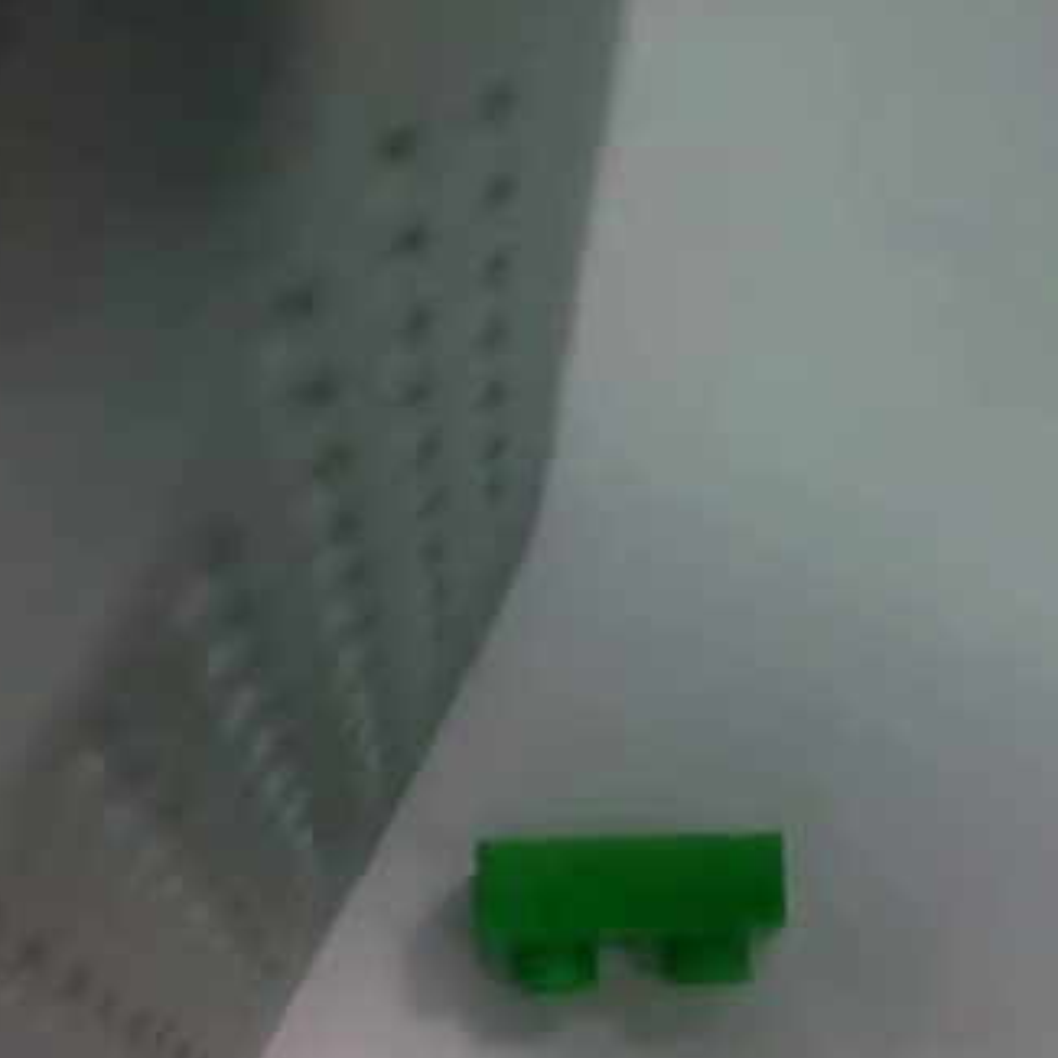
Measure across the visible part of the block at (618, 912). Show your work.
True size: about 3.1 cm
Endpoints: (473, 915), (785, 909)
Size in the image = sqrt((785 - 473)^2 + (915 - 909)^2) = 312 px
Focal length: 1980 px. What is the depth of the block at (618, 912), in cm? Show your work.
Depth = focal length * true size / size in the image = 1980 * 3.1 / 312 = 19.7 cm
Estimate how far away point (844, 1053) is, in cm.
21.1
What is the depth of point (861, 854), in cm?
21.9
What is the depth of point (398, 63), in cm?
9.1
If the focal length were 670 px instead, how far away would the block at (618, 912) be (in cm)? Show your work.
Depth = focal length * true size / size in the image = 670 * 3.1 / 312 = 6.7 cm
